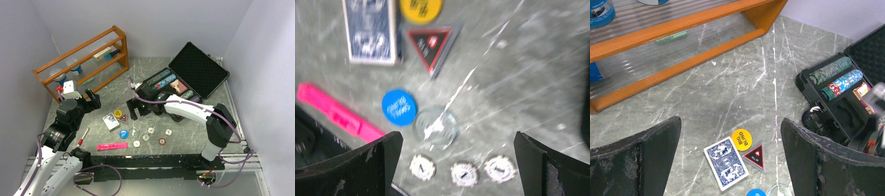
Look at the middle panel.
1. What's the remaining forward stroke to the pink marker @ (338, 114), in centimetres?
About 9.7 centimetres along the axis.
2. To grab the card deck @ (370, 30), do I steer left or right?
I'm going with left.
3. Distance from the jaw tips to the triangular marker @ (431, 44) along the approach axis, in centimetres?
About 12.1 centimetres, forward only.
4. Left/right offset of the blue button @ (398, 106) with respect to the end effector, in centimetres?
About 8.2 centimetres left, I think.
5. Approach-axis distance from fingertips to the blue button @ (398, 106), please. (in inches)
About 3.6 inches along the axis.
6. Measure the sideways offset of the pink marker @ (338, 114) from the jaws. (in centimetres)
That's 17.5 centimetres left.
